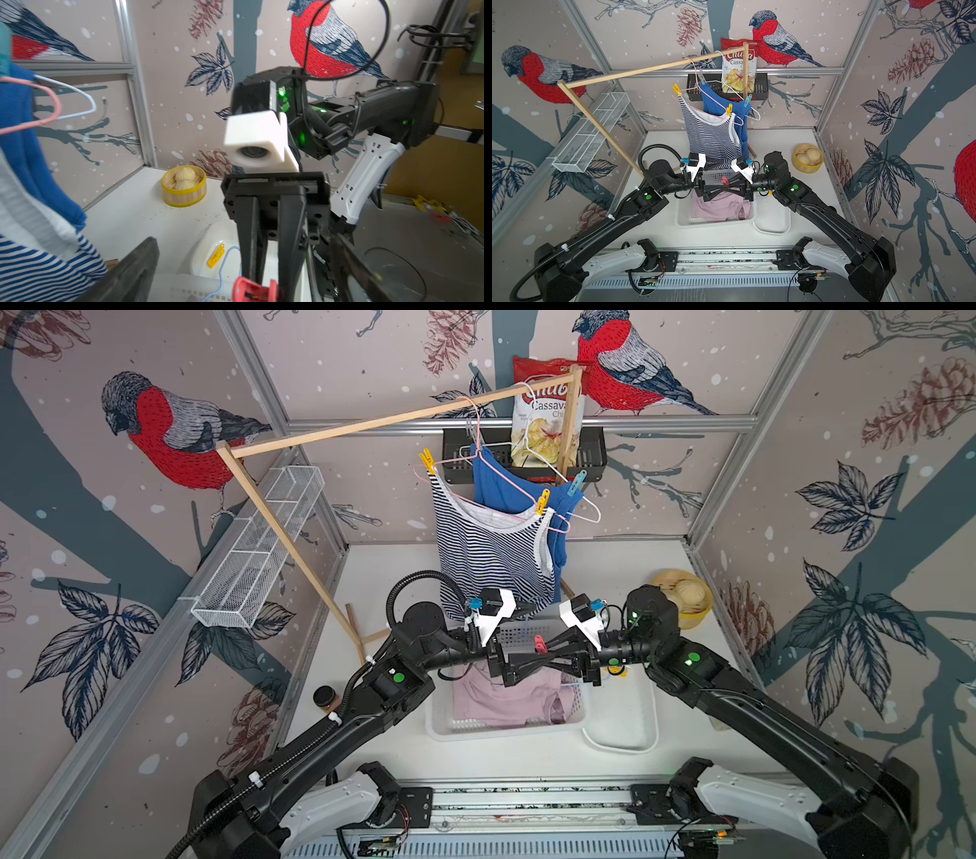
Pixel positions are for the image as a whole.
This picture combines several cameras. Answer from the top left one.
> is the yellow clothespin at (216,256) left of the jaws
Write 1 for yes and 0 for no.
1
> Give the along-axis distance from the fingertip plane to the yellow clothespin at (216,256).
About 8.4 inches along the axis.
